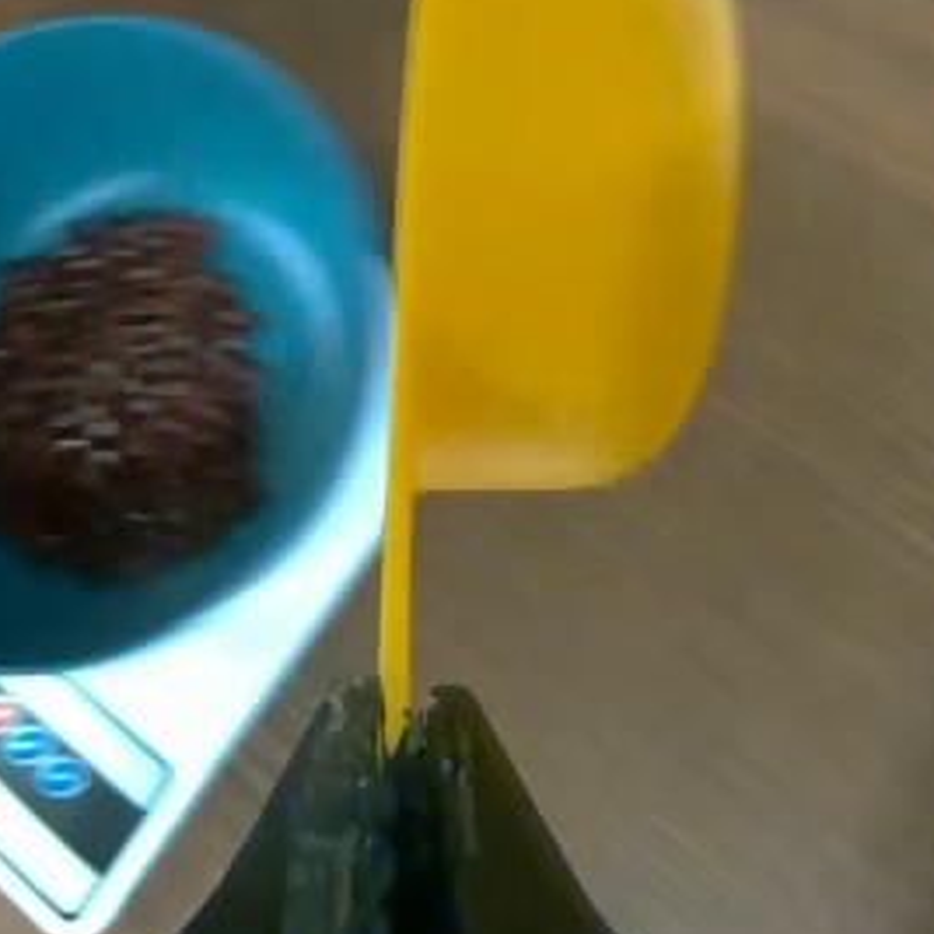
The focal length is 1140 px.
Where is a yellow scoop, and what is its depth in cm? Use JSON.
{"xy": [571, 75], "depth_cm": 10.4}
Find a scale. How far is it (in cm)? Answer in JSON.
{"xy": [50, 767], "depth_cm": 33.7}
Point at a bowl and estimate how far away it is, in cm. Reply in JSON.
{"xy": [103, 117], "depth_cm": 33.0}
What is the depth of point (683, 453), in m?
0.353
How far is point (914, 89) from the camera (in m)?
0.372
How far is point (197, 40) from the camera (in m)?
0.299
